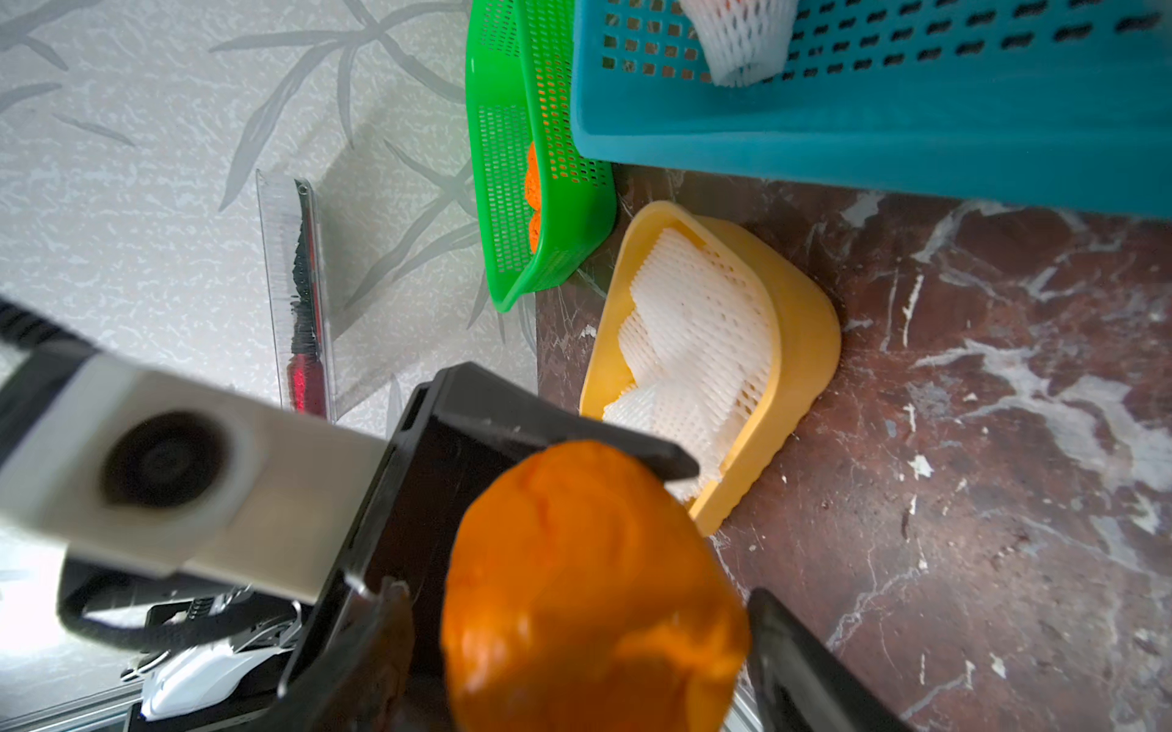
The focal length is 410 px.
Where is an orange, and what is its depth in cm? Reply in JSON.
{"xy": [596, 626], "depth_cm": 7.1}
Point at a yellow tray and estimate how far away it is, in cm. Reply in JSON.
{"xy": [803, 321], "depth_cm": 20.4}
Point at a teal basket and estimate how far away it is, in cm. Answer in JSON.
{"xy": [1007, 100], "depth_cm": 16.0}
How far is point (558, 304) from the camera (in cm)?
62.0
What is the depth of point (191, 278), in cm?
58.2
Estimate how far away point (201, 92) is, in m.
0.547
